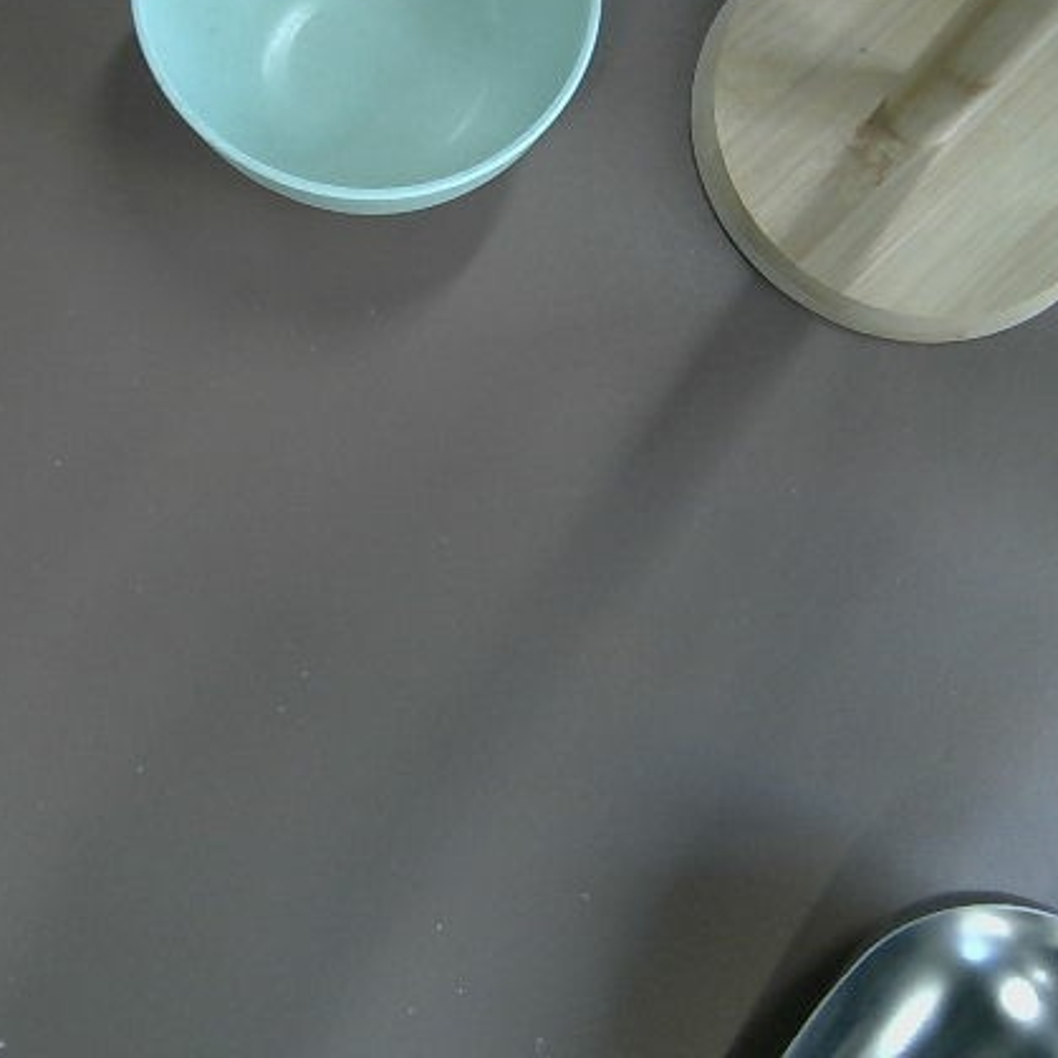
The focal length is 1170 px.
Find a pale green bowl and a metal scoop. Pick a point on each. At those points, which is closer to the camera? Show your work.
Pale green bowl: pixel (367, 21), depth ≈ 38.3 cm
Metal scoop: pixel (986, 980), depth ≈ 32.4 cm
Compare the depths: 32.4 < 38.3
Answer: metal scoop
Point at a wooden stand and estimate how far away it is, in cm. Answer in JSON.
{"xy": [912, 117], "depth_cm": 37.1}
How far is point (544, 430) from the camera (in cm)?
36.9
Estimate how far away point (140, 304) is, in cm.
36.9
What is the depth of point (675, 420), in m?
0.37
